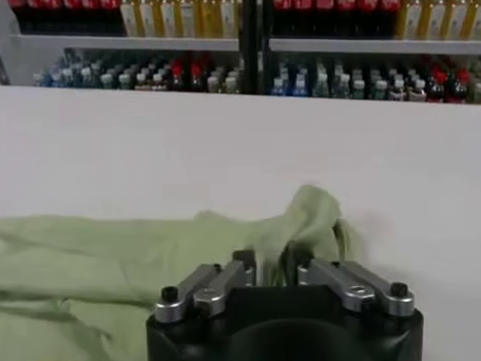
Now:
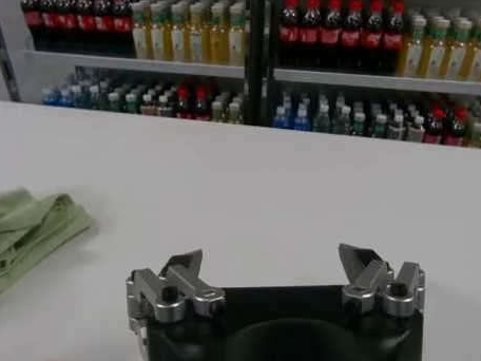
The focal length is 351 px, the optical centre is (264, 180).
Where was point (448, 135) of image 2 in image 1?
[450, 98]
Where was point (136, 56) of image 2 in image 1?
[126, 34]
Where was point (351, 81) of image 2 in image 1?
[349, 48]
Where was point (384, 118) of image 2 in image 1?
[384, 84]
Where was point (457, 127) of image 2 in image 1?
[459, 89]
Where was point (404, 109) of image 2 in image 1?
[404, 73]
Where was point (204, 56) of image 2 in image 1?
[196, 30]
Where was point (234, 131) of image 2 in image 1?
[234, 102]
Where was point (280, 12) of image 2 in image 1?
out of view
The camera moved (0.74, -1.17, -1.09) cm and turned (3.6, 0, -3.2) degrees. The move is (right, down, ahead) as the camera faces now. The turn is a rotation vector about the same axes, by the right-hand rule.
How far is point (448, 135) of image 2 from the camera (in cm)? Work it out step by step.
In image 1: (450, 98)
Lens distortion: small
Corrected for the turn = (450, 98) rotated by (-3.6, 0, 3.2) degrees = (451, 131)
Disparity in y = 131 - 135 = -4 px, too small to triangulate
Estimated depth ≈ 129.4 cm
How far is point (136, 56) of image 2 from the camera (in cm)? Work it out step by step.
In image 1: (126, 34)
Lens distortion: small
Corrected for the turn = (126, 34) rotated by (-3.6, 0, 3.2) degrees = (137, 52)
Disparity in y = 52 - 56 = -4 px, too small to triangulate
Estimated depth ≈ 133.5 cm
